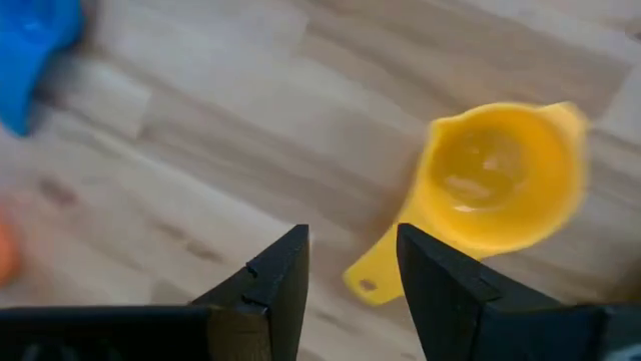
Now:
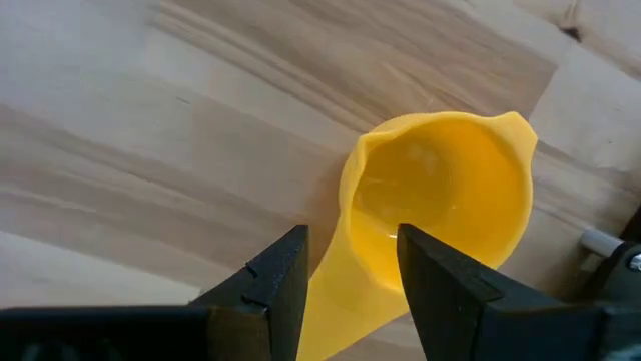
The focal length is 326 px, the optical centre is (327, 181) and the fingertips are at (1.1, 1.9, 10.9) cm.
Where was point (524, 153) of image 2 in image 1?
[569, 140]
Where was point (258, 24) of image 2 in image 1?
[368, 48]
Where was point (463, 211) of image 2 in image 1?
[525, 189]
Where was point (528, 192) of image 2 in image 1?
[575, 175]
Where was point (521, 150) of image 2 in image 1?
[566, 137]
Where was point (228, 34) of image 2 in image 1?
[349, 54]
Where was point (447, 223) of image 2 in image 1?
[514, 199]
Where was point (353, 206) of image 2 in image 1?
[427, 180]
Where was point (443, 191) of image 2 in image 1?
[510, 171]
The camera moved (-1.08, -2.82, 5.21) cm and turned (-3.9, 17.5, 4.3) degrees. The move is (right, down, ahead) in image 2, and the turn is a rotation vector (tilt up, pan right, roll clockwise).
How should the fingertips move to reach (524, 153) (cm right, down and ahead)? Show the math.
In image 1: (569, 140)
Lens distortion: small
Corrected for the turn = (569, 140) rotated by (3.9, -17.5, -4.3) degrees = (438, 113)
Disparity in x = 438 - 524 = -86 px
Pixels from centre = 438 - 327 = 111 px
Depth = (focal length * move right - pixels from centre * move ahead) / disparity = (326 * (-1.08) - 111 * 5.21) / (-86) = (-352.08 - 578.31) / (-86) = -930.39 / (-86) = 10.8 cm
Right of the camera = (x - centre x) * depth / focal length = (524 - 327) * 10.8 / 326 = 6.5 cm
Down from the camera = (y - centre y) * depth / focal length = (153 - 181) * 10.8 / 326 = -0.9 cm
From the fingertips = (right, down, depth) - fingertips = (6.5, -0.9, 10.8) - (1.1, 1.9, 10.9) = (5.4, -2.8, -0.1) cm
If I closed now, would that point be between the fingertips? no
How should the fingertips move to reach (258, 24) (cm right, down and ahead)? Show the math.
In image 1: (368, 48)
Lens distortion: small
Corrected for the turn = (368, 48) rotated by (3.9, -17.5, -4.3) degrees = (256, 20)
Disparity in y = 20 - 24 = -4 px, too small to triangulate
Depth by eye: about 13.1 cm
Right of the camera = (x - centre x) * depth / focal length = (258 - 327) * 13.1 / 326 = -2.8 cm
Down from the camera = (y - centre y) * depth / focal length = (24 - 181) * 13.1 / 326 = -6.3 cm
From the fingertips = (right, down, depth) - fingertips = (-2.8, -6.3, 13.1) - (1.1, 1.9, 10.9) = (-3.9, -8.2, 2.2) cm
If I closed now, would that point be between the fingertips? no
